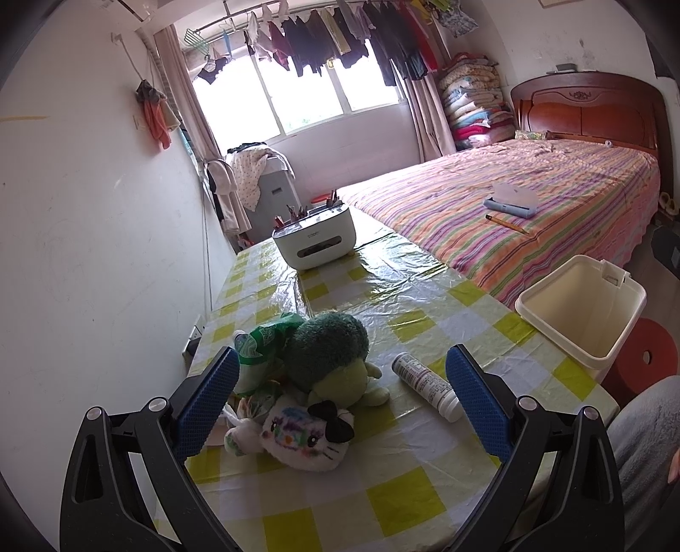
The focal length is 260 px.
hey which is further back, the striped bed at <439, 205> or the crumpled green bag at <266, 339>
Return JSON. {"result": "striped bed"}
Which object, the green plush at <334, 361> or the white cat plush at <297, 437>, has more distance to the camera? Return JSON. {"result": "green plush"}
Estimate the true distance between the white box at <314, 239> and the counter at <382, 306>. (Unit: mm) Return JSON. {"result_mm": 261}
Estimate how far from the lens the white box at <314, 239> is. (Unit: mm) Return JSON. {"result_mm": 612}
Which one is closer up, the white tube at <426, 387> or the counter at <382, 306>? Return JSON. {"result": "white tube"}
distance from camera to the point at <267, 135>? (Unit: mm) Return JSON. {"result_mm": 2404}
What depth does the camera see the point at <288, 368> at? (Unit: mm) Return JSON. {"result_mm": 259}
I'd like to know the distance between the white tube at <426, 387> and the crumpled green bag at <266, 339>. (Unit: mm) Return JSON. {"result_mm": 165}
